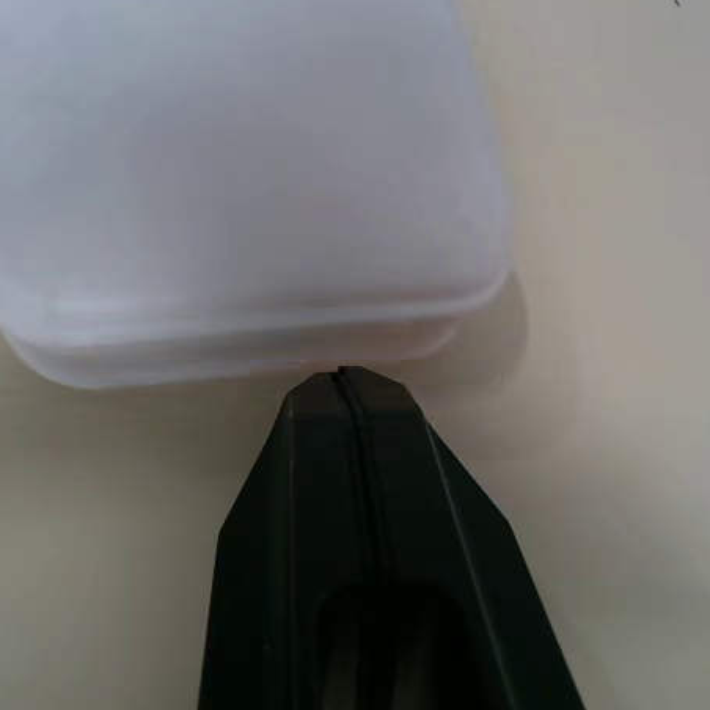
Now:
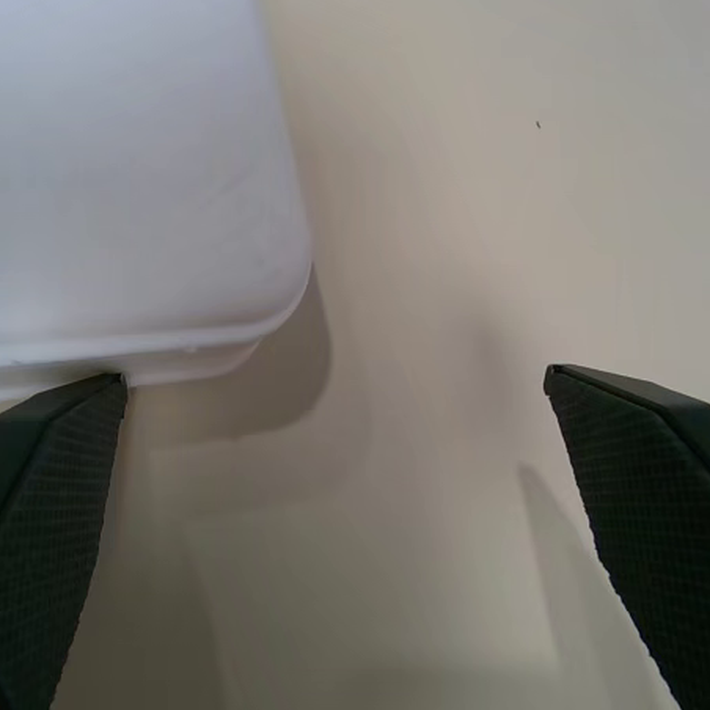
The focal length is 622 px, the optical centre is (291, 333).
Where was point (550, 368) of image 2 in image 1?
moved
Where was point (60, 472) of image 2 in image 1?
on the gripper
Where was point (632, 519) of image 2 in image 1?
on the gripper
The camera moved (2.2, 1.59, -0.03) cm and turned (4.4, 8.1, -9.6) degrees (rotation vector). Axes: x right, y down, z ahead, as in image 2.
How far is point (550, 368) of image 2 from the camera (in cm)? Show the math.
Match in image 1: it moved, so can't triangulate
Depth by eye ≈ 10.1 cm
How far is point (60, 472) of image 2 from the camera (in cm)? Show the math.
Match in image 1: it moves with the camera, so can't triangulate
Depth by eye ≈ 7.3 cm
